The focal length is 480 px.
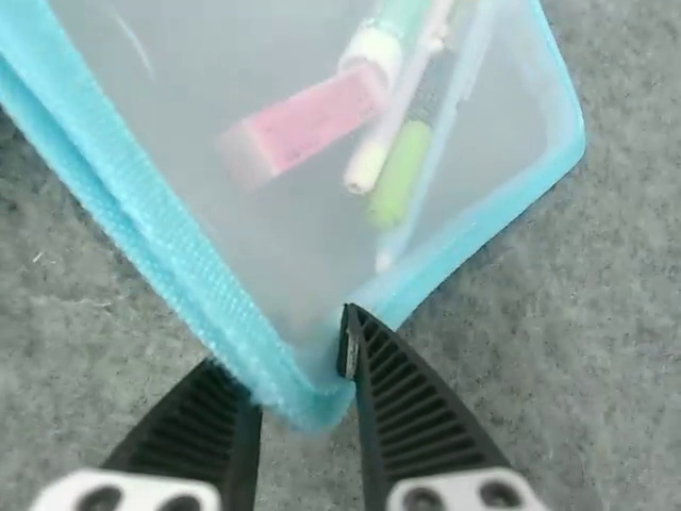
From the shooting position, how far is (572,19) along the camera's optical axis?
23.0cm

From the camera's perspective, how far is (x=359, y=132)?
167mm

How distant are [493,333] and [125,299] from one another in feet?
0.453

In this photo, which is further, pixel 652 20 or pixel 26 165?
pixel 652 20

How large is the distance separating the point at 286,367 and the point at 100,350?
0.080 m

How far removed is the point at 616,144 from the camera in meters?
0.225

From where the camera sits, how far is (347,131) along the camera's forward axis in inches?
6.47

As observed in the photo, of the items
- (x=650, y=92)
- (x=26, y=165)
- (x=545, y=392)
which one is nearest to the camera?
(x=26, y=165)

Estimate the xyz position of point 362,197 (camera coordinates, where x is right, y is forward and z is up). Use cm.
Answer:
(0.4, 16.8, 2.0)

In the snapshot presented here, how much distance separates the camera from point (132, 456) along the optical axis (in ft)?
0.259

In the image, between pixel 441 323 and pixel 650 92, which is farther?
pixel 650 92

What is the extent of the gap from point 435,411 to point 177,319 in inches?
4.10

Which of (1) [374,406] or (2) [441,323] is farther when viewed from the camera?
(2) [441,323]

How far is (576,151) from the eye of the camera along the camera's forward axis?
0.217 metres

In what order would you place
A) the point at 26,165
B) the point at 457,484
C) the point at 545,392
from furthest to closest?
1. the point at 545,392
2. the point at 26,165
3. the point at 457,484

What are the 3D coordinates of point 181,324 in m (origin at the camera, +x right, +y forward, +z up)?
(-0.058, 0.165, -0.023)

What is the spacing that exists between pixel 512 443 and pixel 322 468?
0.076m

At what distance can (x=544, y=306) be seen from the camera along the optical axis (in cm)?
20.2

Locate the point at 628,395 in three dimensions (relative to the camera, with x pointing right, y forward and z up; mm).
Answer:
(119, 205, -59)

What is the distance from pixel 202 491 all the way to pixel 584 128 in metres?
0.218

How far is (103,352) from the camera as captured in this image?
0.158m

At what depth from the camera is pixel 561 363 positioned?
200 mm

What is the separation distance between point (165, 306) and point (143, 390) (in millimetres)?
28
